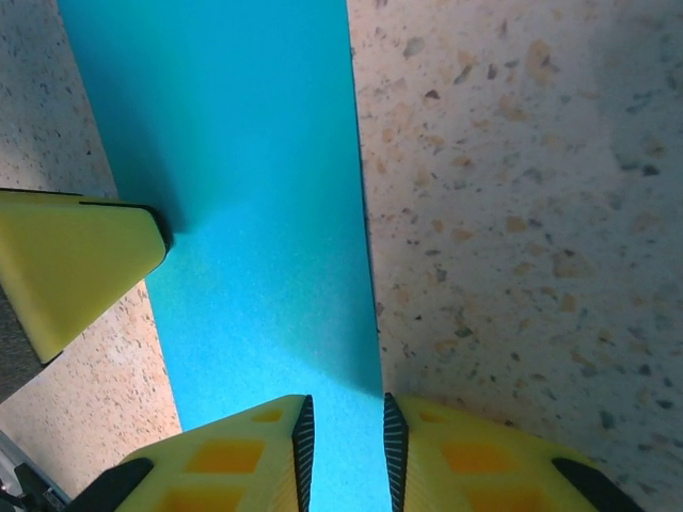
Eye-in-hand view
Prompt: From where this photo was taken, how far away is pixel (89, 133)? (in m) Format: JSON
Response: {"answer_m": 0.139}

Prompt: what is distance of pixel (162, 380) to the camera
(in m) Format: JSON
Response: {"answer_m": 0.167}

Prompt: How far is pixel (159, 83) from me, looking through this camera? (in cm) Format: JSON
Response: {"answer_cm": 10.8}

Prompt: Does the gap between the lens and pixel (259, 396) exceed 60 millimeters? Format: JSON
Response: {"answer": true}

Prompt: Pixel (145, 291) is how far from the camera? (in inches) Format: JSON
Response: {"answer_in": 5.9}

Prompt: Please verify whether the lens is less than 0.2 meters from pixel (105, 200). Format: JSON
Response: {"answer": true}

